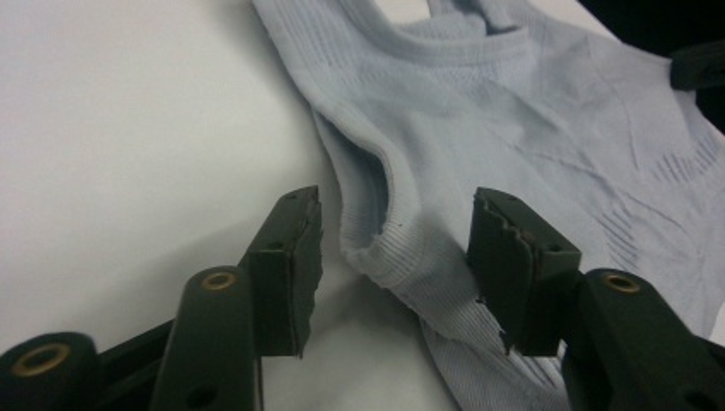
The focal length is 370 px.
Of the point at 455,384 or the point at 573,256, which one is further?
the point at 455,384

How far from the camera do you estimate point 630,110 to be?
248 millimetres

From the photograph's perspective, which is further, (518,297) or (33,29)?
(33,29)

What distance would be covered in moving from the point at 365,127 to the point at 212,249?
0.241 ft

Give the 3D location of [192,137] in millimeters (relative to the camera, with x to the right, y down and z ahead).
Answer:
(-69, -28, 151)

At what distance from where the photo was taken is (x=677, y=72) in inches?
10.55

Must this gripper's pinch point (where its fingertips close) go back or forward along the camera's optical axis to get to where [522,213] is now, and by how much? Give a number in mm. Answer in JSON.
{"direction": "back", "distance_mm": 24}

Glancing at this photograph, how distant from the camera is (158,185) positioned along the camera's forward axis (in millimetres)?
136

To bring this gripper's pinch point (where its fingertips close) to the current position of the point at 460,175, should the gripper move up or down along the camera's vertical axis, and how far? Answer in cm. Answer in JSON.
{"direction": "up", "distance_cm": 2.2}

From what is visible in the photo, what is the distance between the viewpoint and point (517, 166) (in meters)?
0.192

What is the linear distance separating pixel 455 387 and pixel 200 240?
0.101m

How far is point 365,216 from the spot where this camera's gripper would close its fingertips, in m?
0.019

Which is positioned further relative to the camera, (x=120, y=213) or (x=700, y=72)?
(x=700, y=72)

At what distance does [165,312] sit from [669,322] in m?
0.127

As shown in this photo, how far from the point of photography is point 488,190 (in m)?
0.105

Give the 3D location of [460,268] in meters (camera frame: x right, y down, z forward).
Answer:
(0.030, 0.019, 0.113)

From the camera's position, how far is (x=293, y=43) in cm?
17.3

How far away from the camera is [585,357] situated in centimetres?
6.7

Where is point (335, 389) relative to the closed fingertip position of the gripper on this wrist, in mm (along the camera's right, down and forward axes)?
(-18, 54, 10)

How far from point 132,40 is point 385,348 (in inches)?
6.71

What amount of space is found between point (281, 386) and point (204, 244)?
0.181 feet

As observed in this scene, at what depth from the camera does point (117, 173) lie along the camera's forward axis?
0.435 feet

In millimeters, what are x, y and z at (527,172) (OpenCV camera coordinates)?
(86, -18, 194)

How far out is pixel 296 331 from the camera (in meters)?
0.079

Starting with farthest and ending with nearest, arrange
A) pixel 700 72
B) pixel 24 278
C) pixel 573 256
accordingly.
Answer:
pixel 700 72 > pixel 24 278 > pixel 573 256

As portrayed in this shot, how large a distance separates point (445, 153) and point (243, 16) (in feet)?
0.430

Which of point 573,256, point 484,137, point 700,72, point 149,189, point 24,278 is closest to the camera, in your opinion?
point 573,256
